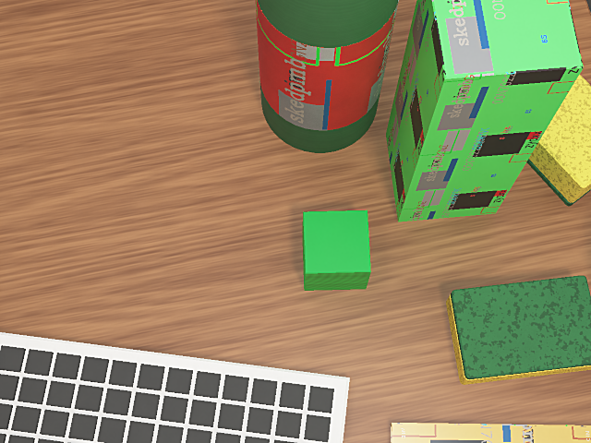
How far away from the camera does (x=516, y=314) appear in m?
0.642

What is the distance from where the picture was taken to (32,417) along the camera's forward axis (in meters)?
0.627

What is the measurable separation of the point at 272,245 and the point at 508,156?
0.184 metres

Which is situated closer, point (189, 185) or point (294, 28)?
point (294, 28)

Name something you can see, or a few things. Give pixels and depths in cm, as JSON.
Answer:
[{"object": "sponge", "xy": [521, 329], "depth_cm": 63.9}]

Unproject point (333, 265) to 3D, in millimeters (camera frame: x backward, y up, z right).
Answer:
(-635, -29, 25)

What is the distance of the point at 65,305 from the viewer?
0.670 m

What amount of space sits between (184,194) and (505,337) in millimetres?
249

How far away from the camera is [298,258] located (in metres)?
0.682

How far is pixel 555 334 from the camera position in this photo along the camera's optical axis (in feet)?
2.092

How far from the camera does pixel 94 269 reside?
2.226 ft

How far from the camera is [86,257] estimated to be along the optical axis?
0.681m

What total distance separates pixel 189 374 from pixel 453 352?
181 mm

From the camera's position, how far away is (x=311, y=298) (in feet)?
2.206

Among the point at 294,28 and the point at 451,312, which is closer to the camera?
the point at 294,28

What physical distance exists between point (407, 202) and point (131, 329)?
210 mm

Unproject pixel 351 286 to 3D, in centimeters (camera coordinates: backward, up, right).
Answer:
(-66.7, -4.5, 3.9)

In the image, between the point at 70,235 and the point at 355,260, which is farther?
the point at 70,235
